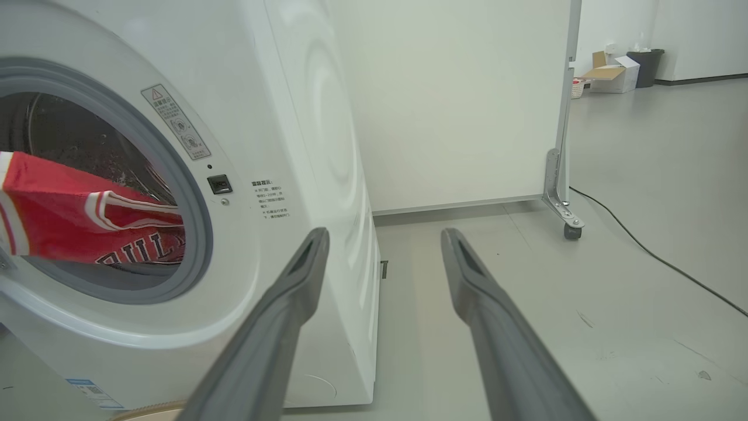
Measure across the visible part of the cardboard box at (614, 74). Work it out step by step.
Real size ≈ 38.3 cm
Edge pixels: (591, 70), (636, 79)
Size in the image = √((636 − 591)² + (79 − 70)²) = 46 px
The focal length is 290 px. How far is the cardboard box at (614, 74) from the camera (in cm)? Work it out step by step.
Depth = focal length × real size ÷ size in the image = 290 × 38.3 ÷ 46 = 241.5 cm
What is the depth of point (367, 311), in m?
0.555
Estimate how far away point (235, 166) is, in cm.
28.1
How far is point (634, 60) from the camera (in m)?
2.457
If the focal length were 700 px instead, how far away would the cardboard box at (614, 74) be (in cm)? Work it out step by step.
Depth = focal length × real size ÷ size in the image = 700 × 38.3 ÷ 46 = 582.8 cm
